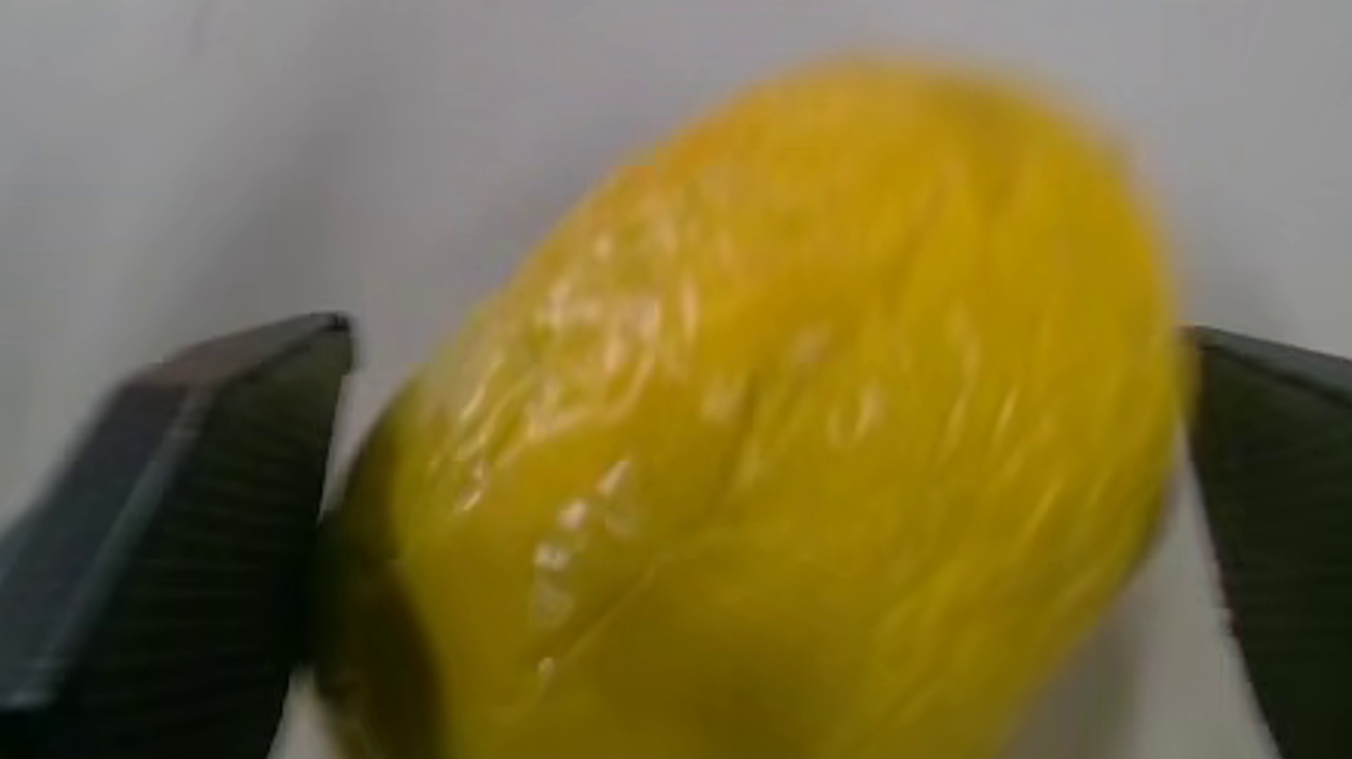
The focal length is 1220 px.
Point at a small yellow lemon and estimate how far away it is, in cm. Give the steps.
Location: (726, 542)
Edges: (470, 317), (1017, 714)
Span in the image = sqrt((1017 - 470)^2 + (714 - 317)^2) = 676 px
Physical span ≈ 4.4 cm
Distance from the camera = focal length * physical span / span in the image = 1220 * 4.4 / 676 = 7.9 cm
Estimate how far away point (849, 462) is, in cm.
7.3
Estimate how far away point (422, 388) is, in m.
0.082
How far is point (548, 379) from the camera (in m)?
0.075
